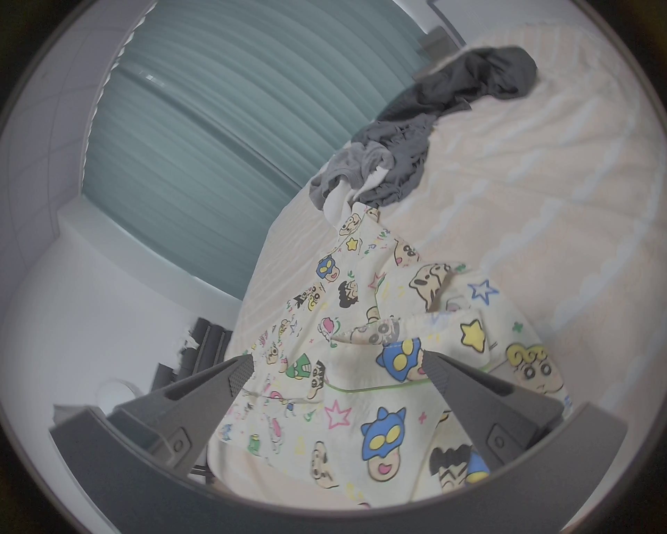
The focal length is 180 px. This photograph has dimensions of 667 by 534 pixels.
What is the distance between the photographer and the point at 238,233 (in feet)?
5.508

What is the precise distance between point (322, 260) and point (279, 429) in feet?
0.910

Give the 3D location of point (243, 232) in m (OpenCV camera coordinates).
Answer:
(-0.904, -0.346, 1.679)

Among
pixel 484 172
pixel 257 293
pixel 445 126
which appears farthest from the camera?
pixel 257 293

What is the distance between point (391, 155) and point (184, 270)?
2512 millimetres

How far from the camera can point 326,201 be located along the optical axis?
402mm

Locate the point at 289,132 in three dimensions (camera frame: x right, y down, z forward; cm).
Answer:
(-32.6, -100.1, 112.8)

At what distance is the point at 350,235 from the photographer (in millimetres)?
319

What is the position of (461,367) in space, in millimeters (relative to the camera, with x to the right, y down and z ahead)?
(56, 44, 62)

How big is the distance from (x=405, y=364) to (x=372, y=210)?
25.3 cm

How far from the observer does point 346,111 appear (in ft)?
3.490

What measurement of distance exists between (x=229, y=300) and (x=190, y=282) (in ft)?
1.785

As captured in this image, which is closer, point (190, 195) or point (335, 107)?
point (335, 107)

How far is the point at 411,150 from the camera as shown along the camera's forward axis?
27.0 cm

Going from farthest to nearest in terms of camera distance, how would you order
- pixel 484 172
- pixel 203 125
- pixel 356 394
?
1. pixel 203 125
2. pixel 484 172
3. pixel 356 394

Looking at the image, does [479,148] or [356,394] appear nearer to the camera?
[356,394]

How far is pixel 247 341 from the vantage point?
49.4 cm

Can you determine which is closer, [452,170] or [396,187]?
[452,170]

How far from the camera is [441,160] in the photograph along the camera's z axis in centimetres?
24.2

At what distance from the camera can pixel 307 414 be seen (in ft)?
0.562

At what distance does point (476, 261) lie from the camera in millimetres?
141

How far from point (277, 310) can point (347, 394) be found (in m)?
0.346

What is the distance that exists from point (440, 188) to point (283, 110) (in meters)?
1.388
